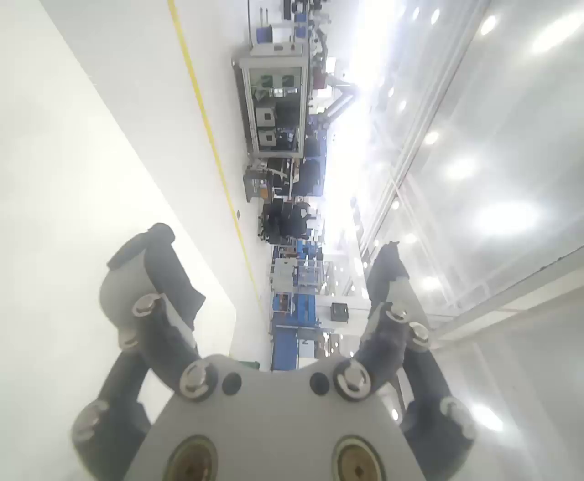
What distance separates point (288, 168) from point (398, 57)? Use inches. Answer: 197.4 inches.
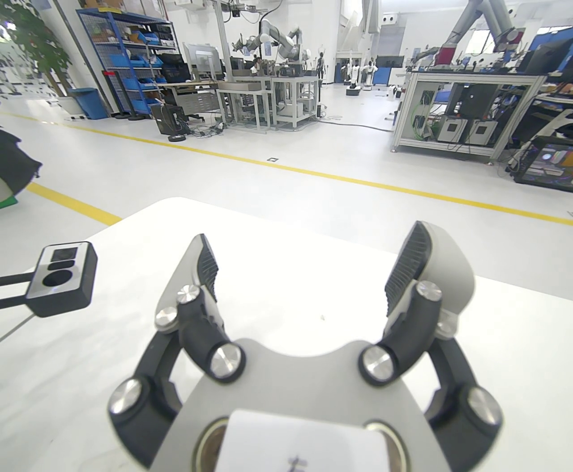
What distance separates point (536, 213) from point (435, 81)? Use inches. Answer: 67.6 inches.
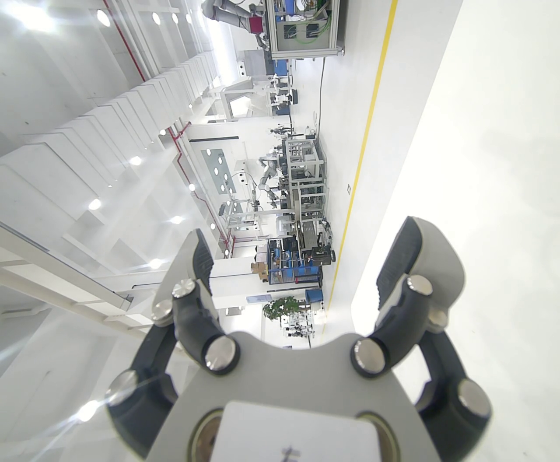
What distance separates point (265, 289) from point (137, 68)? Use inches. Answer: 250.2 inches.
